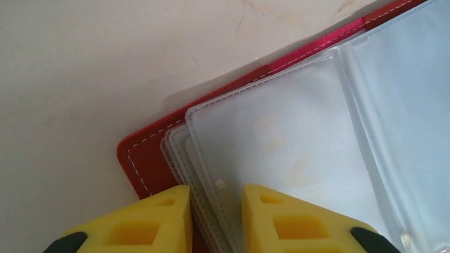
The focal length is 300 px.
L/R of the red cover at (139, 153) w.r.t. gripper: left
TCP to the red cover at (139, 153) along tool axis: 0.006 metres
